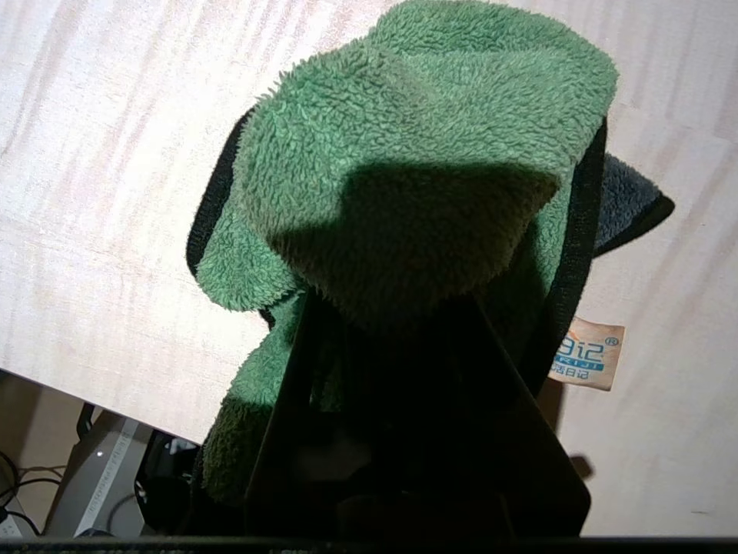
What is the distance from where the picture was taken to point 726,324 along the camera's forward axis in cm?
21.3

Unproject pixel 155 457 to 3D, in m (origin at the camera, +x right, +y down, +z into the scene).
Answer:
(-0.353, 0.297, 0.796)

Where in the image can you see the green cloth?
[409,169]

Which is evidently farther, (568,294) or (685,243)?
(685,243)

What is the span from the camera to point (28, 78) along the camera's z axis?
0.208m

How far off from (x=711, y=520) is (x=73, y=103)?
33.3 centimetres

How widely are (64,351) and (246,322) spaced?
0.087 meters

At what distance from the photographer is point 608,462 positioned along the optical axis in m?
0.219

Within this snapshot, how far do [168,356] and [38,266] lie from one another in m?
0.072

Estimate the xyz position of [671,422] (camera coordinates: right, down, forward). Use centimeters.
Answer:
(13.0, 6.3, 21.7)

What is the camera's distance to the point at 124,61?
8.15 inches

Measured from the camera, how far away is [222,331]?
0.712 ft

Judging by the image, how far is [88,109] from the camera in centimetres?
20.9

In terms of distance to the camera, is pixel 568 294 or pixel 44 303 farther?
pixel 44 303

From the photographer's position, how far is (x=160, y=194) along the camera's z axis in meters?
0.212

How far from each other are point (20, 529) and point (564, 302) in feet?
4.529

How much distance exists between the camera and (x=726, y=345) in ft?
0.701

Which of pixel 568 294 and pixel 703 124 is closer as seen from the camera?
pixel 568 294
